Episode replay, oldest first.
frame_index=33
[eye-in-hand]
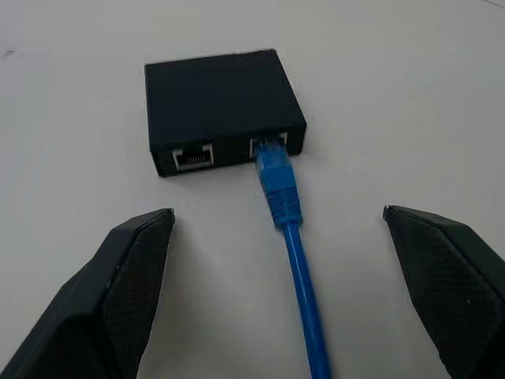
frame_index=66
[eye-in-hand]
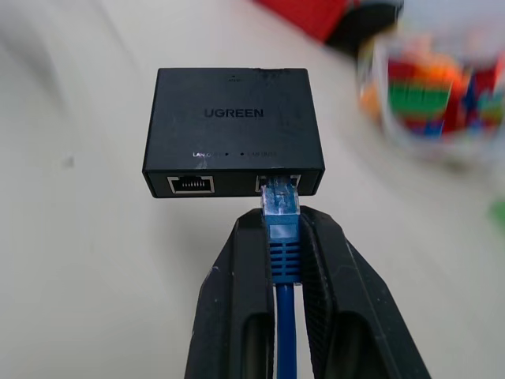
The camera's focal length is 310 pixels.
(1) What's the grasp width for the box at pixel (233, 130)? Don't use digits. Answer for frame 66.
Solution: six centimetres
